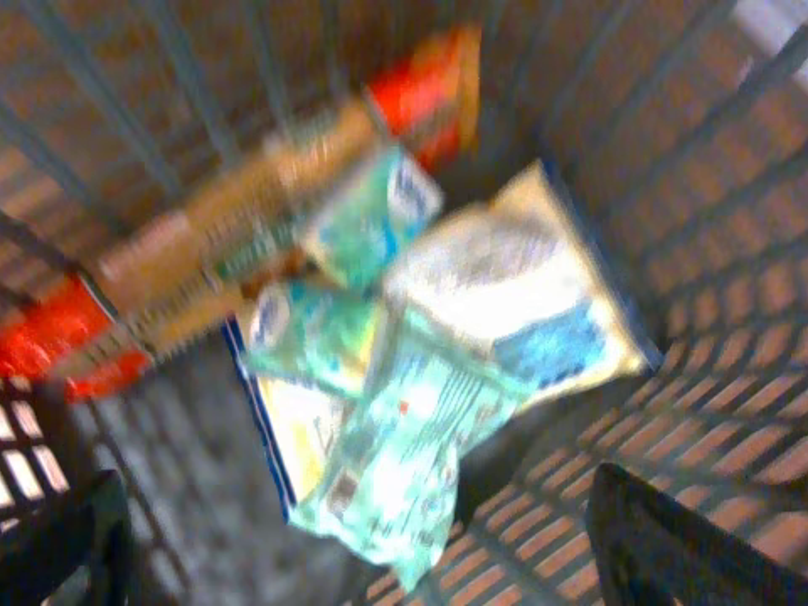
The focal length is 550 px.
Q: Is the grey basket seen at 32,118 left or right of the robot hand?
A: Left, as far as I can tell.
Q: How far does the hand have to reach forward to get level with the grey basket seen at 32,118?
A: Roughly 6 inches ahead of the tips.
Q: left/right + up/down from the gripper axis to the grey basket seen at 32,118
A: Shift 5 inches left and 2 inches up.
